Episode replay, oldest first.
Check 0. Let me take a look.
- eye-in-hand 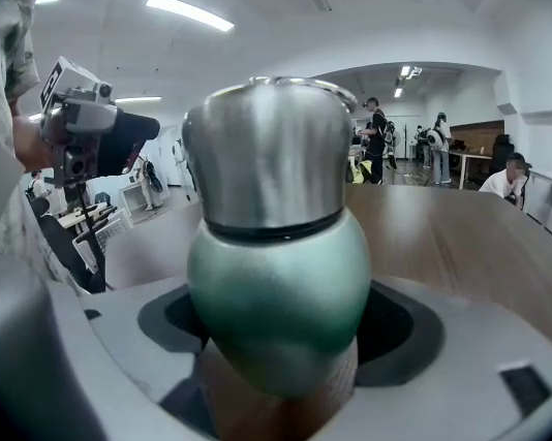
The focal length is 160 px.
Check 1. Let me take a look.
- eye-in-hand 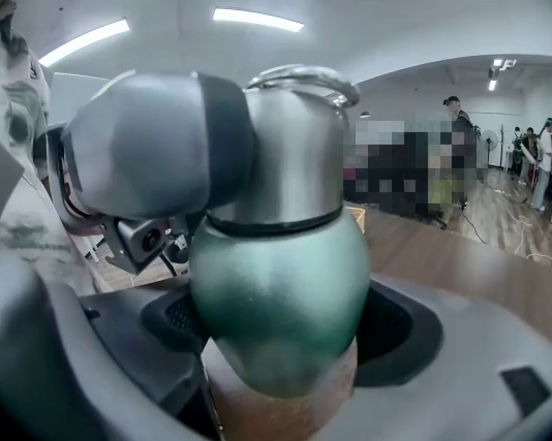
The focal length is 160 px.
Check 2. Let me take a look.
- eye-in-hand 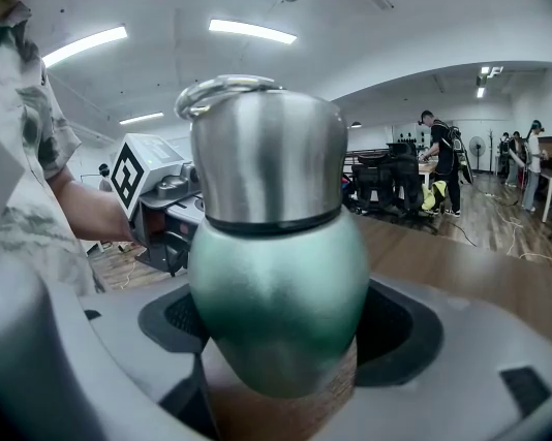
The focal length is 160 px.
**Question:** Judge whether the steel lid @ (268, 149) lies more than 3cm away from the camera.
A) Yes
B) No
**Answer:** A

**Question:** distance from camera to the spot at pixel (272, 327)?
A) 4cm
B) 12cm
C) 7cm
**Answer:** C

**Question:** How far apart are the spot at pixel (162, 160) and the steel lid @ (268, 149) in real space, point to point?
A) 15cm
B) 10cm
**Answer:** A

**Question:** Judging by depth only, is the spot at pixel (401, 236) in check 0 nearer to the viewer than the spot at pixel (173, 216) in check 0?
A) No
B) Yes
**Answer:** B

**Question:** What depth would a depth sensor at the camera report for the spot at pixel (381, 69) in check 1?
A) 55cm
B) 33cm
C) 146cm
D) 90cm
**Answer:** C

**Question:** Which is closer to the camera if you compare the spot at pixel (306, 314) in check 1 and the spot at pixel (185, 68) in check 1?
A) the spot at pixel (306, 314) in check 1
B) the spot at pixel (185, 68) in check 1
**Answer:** A

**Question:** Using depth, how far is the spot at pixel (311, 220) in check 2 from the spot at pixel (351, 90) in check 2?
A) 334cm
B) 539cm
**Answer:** A

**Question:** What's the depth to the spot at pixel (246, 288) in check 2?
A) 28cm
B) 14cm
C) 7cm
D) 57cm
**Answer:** C

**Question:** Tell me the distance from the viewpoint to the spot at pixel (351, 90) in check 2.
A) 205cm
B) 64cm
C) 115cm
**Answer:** A

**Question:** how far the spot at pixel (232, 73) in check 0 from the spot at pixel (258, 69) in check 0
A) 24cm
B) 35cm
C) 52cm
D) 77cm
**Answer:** D

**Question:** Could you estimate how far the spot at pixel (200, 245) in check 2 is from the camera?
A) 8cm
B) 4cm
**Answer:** A

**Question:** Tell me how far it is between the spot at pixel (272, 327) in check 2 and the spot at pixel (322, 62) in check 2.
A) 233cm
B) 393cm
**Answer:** B

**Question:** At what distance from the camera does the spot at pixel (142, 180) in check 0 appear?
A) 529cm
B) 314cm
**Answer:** B

